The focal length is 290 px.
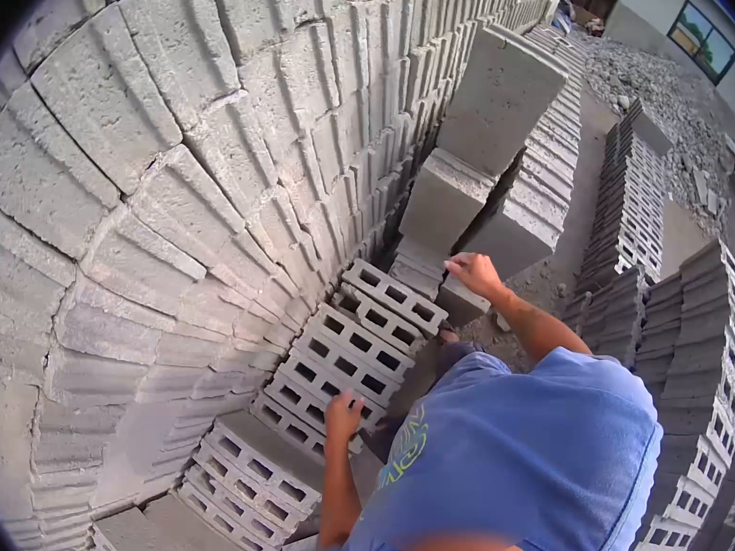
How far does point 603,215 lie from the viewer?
1.336 m

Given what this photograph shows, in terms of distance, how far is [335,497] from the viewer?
0.428m

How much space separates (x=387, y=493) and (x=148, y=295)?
384mm

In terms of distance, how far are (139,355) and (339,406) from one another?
1.361 ft

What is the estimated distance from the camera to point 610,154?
62.45 inches

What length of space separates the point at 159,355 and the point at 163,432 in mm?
283

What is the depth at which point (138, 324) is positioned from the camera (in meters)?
0.330

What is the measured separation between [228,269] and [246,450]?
570 millimetres

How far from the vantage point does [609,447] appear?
0.099m

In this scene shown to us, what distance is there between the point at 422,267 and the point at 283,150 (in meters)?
0.734

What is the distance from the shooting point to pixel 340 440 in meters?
0.504

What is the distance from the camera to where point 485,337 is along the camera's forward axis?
1300 mm

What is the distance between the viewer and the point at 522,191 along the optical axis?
72.8 cm

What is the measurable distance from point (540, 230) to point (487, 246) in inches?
6.87

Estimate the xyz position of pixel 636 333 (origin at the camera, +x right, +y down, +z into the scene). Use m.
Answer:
(0.930, 0.185, 0.667)

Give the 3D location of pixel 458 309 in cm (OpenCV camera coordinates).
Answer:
(42.4, 16.0, 131.4)

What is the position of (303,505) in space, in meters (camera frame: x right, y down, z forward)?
(-0.200, 0.668, 0.639)

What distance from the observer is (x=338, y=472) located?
18.24 inches
